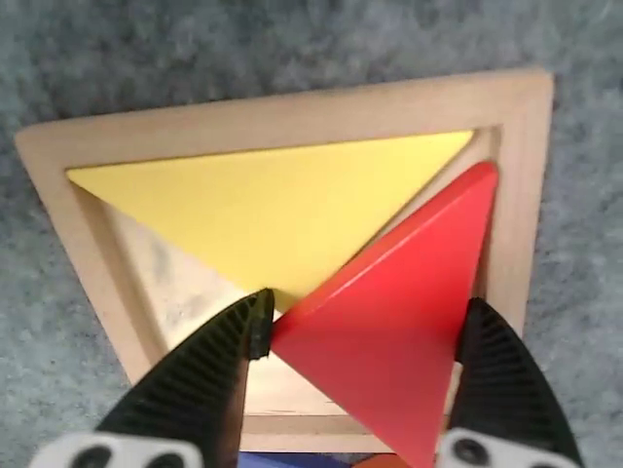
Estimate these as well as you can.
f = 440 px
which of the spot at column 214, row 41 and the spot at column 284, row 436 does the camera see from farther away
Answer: The spot at column 284, row 436 is the more distant one.
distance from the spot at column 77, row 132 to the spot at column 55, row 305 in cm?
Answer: Just about 6.7cm.
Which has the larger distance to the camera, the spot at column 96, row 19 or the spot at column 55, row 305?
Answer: The spot at column 55, row 305 lies farther out.
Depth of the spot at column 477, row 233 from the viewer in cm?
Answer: Roughly 10.8cm.
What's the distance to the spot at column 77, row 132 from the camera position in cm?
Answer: 11.1cm or so.
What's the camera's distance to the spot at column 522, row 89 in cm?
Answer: I'd estimate 9.6cm.
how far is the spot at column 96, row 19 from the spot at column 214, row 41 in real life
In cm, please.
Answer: ~2.8cm
